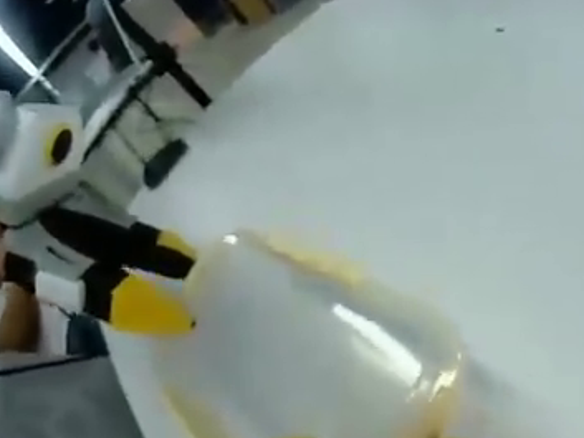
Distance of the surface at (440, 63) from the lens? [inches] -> 13.5
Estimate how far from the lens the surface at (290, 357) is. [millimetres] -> 220
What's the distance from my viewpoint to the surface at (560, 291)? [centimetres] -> 15.4
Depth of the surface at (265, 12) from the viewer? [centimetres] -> 453.1
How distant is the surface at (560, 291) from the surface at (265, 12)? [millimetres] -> 5399
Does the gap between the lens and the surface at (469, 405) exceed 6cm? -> yep
